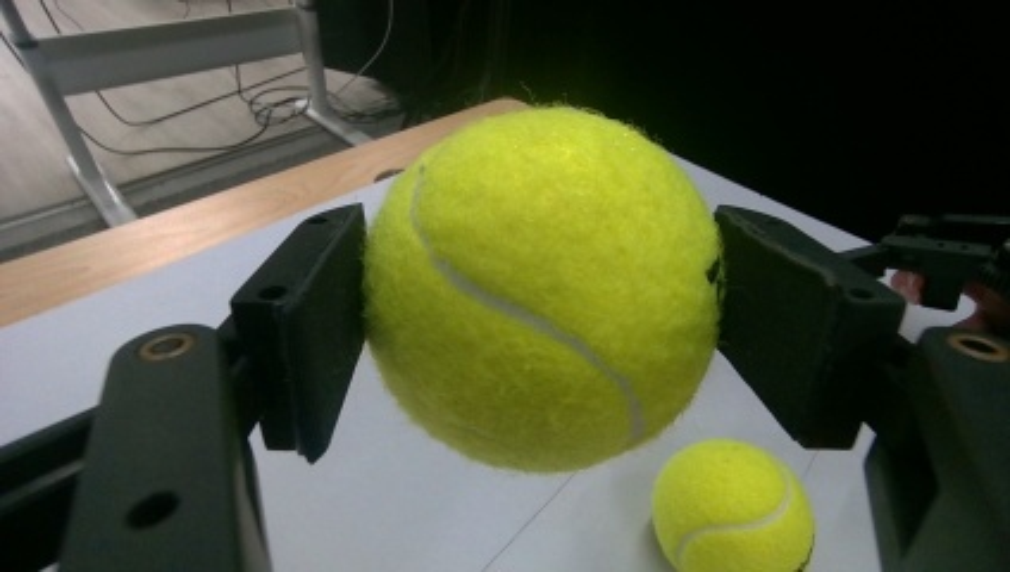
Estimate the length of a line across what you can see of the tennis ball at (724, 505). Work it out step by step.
Physical span ~ 6.2 cm
Edges: (653, 505), (808, 505)
Apparent span = 808 - 653 = 155 px
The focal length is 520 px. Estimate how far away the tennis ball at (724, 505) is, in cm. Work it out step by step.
Distance from the camera = focal length * physical span / apparent span = 520 * 6.2 / 155 = 20.8 cm
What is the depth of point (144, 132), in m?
1.783
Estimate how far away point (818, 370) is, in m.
0.075
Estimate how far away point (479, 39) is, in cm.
156.9
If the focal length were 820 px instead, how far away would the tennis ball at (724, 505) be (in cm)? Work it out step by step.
Distance from the camera = focal length * physical span / apparent span = 820 * 6.2 / 155 = 32.8 cm
